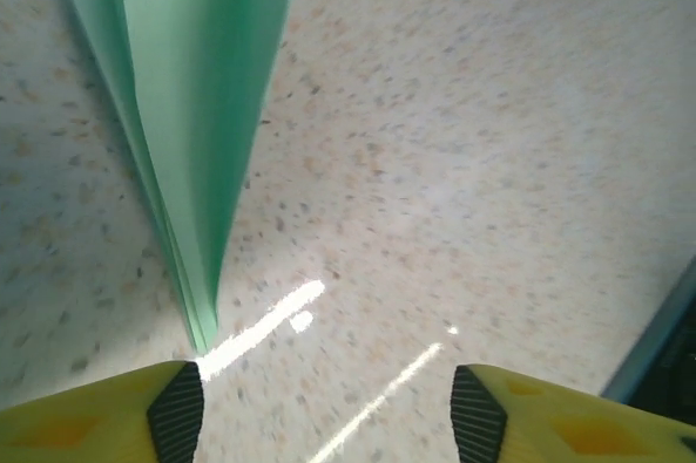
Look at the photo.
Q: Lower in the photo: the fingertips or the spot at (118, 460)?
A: the spot at (118, 460)
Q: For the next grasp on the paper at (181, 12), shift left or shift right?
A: left
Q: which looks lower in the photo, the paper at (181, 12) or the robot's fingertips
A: the robot's fingertips
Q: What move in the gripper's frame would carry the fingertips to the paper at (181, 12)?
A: left by 1.5 inches, up by 2.6 inches and forward by 2.2 inches
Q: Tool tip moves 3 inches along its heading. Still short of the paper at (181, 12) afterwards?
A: no
